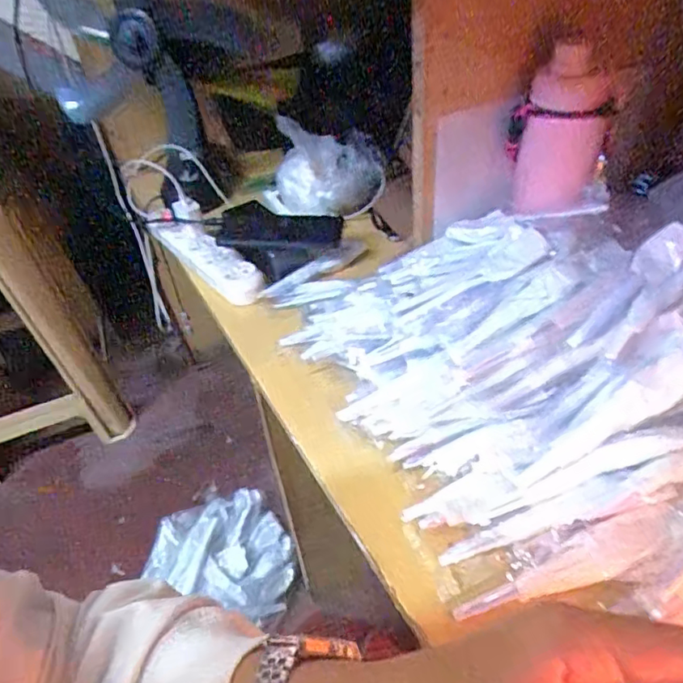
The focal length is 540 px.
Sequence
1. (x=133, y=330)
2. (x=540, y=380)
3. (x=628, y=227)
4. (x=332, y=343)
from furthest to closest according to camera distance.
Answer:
(x=133, y=330), (x=332, y=343), (x=628, y=227), (x=540, y=380)

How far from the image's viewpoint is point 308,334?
603 millimetres

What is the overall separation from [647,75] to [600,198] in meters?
0.109

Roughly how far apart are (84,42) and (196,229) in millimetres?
299

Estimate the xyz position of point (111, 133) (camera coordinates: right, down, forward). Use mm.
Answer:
(-378, -342, 893)

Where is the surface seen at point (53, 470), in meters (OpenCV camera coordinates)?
(-0.653, 0.293, 1.235)

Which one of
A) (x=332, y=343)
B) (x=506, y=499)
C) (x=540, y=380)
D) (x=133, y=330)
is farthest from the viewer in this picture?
(x=133, y=330)

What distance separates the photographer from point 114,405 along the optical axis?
130.5 centimetres

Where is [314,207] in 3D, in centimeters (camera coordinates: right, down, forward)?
(-4.0, -20.0, 81.2)

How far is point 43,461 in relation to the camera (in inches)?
48.62

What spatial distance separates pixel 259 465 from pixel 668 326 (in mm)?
1003

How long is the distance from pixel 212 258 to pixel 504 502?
48.9cm

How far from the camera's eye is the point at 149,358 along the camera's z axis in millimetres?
1327

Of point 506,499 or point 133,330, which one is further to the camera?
point 133,330

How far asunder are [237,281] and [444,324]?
29.7 cm

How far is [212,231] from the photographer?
0.787m

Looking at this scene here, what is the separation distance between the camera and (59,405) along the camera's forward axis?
1.144 meters

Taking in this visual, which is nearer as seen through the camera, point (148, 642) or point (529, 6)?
point (148, 642)

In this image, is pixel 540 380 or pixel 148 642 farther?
pixel 540 380

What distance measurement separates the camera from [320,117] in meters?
1.102

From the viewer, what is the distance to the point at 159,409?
4.373ft

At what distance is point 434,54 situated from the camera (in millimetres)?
483

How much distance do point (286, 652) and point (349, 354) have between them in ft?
1.157
